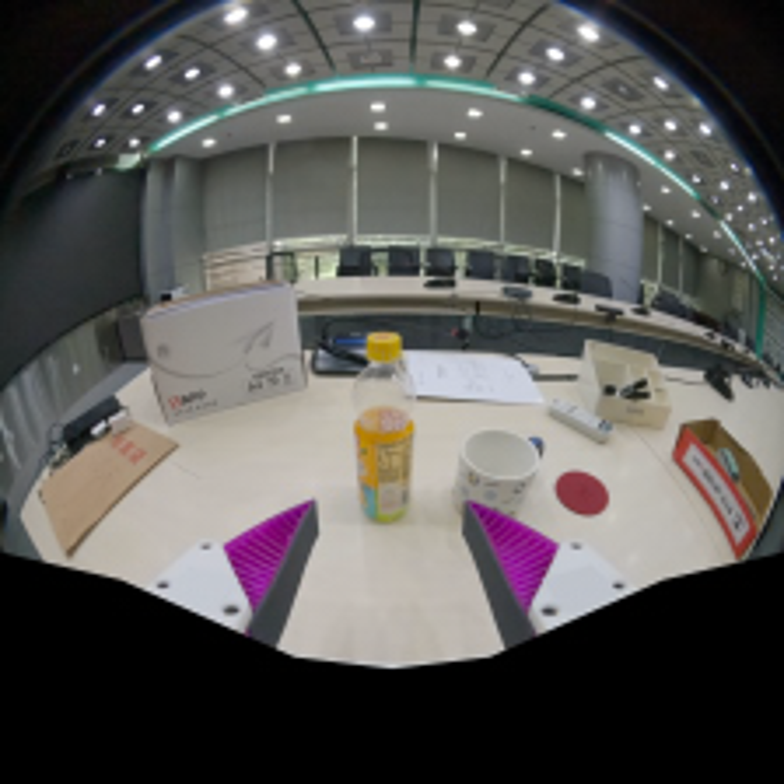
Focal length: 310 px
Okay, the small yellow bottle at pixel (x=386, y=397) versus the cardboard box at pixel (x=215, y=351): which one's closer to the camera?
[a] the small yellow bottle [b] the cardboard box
[a]
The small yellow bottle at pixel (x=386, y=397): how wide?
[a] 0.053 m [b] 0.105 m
[a]
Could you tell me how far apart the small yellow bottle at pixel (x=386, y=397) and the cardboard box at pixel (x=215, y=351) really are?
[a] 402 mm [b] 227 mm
[a]
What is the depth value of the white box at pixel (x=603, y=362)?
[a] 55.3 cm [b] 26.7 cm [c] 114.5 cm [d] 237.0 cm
[a]
